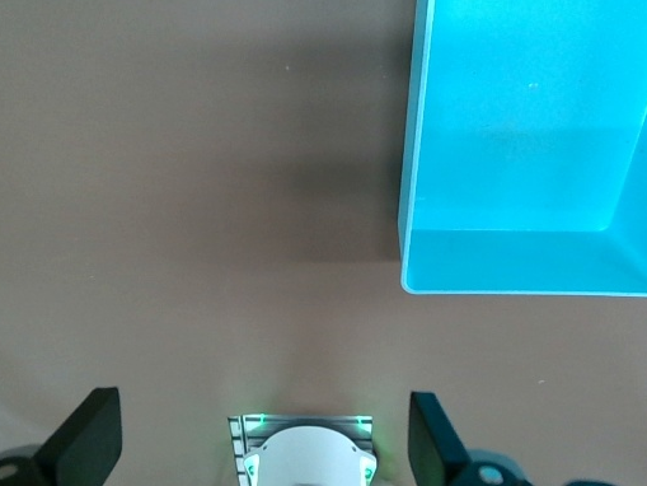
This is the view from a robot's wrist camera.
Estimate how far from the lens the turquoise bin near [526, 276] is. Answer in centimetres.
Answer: 45.8 centimetres.
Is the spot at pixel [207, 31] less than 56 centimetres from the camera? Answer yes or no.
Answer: Yes.
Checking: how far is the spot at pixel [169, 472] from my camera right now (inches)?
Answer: 29.3 inches.
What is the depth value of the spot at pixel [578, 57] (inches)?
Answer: 17.2 inches.
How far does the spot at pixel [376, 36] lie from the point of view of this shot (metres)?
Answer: 0.427 metres.
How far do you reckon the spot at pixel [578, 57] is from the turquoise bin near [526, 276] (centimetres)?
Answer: 20.0 centimetres.
